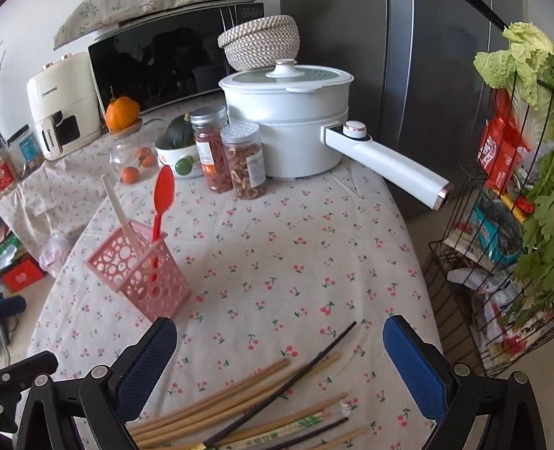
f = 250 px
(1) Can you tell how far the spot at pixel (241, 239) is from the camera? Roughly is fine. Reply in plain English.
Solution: Estimated at 14 inches.
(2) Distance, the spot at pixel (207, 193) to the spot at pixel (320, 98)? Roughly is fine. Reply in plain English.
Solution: Around 10 inches.
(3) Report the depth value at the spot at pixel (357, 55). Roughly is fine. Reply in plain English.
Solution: 19 inches or so.
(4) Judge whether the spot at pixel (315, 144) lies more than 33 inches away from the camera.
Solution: no
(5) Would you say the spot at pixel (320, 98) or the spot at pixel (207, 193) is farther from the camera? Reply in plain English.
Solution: Looks like the spot at pixel (207, 193).
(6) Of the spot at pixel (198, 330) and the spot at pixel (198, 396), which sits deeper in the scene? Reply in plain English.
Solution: The spot at pixel (198, 330).
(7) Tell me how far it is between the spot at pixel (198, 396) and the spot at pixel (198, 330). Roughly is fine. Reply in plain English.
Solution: It's about 3 inches.
